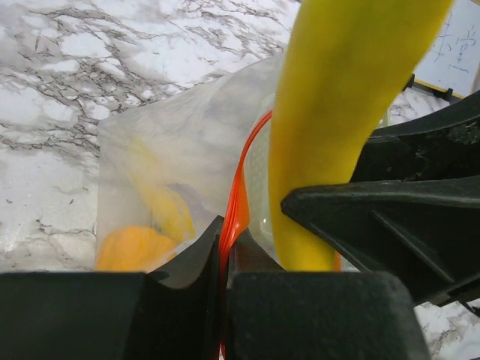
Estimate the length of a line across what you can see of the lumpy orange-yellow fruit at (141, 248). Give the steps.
True span ≈ 7.9 cm
Edges: (100, 248), (173, 249)
Span in the image = √((173 − 100)² + (249 − 248)²) = 73 px
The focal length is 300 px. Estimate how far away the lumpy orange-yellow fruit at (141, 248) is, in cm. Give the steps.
Depth = focal length × true span ÷ span in the image = 300 × 7.9 ÷ 73 = 32.5 cm
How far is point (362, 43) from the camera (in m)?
0.087
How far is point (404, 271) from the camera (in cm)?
13.5
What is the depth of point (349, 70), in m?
0.094
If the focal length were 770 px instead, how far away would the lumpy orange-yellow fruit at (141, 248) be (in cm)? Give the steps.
Depth = focal length × true span ÷ span in the image = 770 × 7.9 ÷ 73 = 83.3 cm
